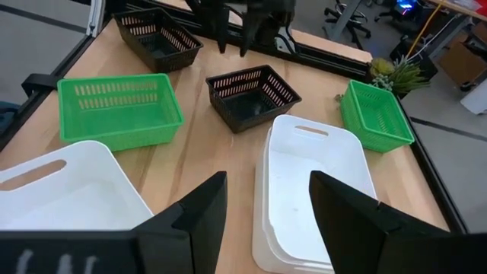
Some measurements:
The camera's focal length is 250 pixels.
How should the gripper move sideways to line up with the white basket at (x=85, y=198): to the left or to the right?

left

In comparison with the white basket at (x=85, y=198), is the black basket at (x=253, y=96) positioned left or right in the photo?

right

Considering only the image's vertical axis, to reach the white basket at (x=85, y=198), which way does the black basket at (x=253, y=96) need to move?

down

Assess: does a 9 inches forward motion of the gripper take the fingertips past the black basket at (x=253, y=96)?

no

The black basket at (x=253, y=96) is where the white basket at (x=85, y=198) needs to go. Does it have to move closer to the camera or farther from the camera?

farther

